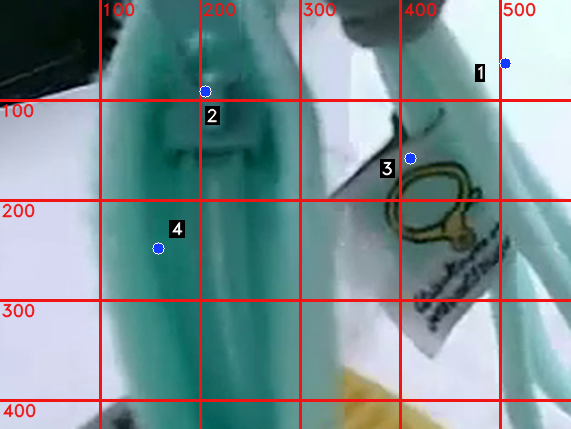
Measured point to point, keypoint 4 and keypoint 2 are 1.7 cm apart.
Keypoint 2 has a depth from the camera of 9.8 cm.
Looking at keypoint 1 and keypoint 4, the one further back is keypoint 1.
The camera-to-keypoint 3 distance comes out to 13.9 cm.
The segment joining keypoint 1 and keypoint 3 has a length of 44.0 cm.
